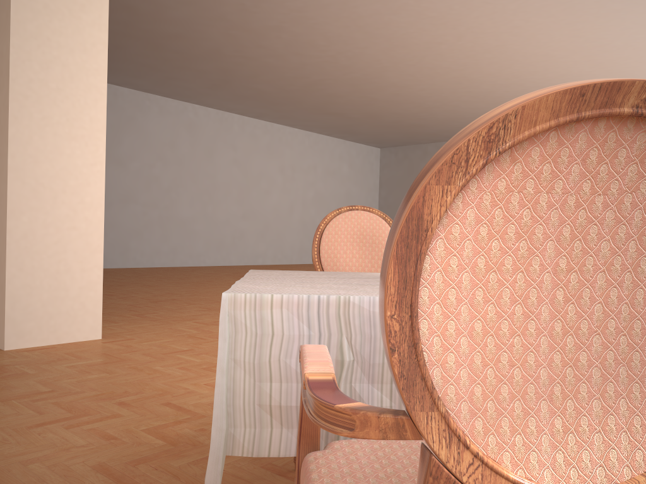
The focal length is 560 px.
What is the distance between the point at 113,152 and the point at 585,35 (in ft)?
30.8

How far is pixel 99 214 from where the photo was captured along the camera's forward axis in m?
4.07

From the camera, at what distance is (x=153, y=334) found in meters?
4.34

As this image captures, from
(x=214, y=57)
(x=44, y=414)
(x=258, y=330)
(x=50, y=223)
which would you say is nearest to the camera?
(x=258, y=330)

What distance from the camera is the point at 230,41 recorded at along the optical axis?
9235 mm

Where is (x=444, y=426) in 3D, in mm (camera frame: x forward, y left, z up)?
(522, -113, -166)

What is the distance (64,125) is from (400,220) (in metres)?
3.92

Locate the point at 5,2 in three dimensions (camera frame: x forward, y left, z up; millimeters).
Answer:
(3636, 2061, 1605)

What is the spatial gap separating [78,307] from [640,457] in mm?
4008

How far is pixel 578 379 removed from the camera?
54 centimetres

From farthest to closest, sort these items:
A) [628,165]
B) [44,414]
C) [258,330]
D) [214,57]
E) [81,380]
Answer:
1. [214,57]
2. [81,380]
3. [44,414]
4. [258,330]
5. [628,165]

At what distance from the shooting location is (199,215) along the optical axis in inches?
550

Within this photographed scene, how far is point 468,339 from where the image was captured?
1.74 ft

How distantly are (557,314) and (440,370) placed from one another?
0.12 meters

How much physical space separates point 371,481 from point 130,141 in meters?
12.8

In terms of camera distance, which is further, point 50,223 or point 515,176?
point 50,223

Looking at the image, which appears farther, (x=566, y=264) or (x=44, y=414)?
(x=44, y=414)

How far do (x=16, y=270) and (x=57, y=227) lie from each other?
387 millimetres

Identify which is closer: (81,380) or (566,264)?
(566,264)

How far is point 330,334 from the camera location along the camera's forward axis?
1.06 m

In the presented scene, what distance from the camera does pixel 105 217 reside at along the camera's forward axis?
12.1 m

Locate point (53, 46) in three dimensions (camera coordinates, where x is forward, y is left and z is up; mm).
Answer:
(3788, 1826, 1368)

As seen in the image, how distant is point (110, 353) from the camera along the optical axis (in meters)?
3.64
